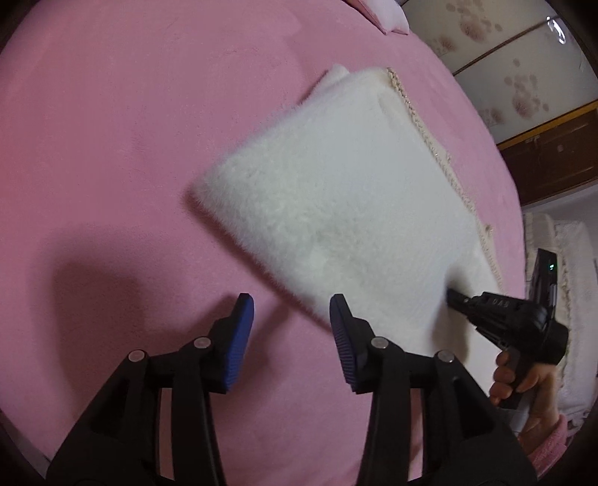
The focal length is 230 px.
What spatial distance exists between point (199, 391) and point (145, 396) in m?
0.019

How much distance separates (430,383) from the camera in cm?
5.7

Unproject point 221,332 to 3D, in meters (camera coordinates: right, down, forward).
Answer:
(-0.030, 0.035, 0.083)

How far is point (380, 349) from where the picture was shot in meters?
0.069

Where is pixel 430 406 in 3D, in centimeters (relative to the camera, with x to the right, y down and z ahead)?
(4.1, 5.0, 4.9)

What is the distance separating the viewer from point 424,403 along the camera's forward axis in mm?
53

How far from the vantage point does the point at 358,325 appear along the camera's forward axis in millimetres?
86

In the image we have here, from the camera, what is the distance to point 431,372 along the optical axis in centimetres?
5.9

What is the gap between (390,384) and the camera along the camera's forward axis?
52 millimetres

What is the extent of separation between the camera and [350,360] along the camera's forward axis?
7.2 cm

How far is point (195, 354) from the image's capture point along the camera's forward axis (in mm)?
66

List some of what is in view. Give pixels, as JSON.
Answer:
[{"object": "pink plush bed cover", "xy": [130, 130]}, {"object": "pink fuzzy sleeve", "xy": [549, 448]}, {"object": "fluffy white fleece garment", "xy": [336, 209]}]
